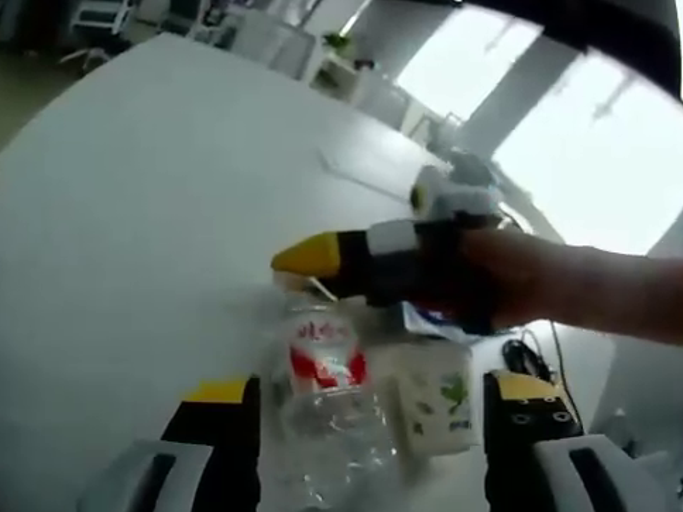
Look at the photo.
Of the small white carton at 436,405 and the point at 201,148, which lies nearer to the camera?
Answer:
The small white carton at 436,405, by the look of it.
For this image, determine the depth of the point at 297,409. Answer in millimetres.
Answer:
Around 146 mm.
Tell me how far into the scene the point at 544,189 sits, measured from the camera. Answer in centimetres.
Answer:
It's roughly 220.1 cm from the lens.
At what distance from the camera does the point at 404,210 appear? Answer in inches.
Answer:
Depth: 21.1 in.
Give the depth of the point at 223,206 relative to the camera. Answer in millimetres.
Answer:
The point at 223,206 sits about 278 mm away.
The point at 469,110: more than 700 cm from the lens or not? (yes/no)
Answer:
no
